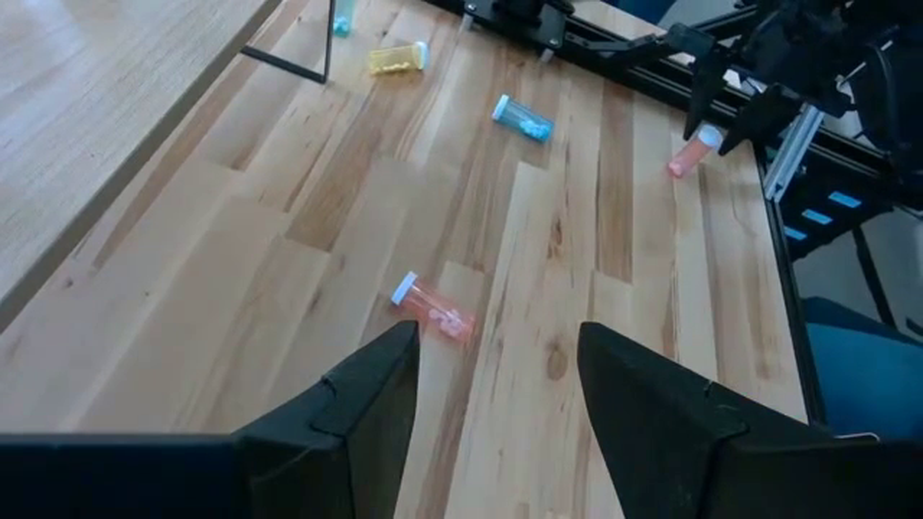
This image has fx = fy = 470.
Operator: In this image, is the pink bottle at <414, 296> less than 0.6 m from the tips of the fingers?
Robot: Yes
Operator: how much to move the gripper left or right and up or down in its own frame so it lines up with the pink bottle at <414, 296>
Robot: 0.049 m left / 0.089 m down
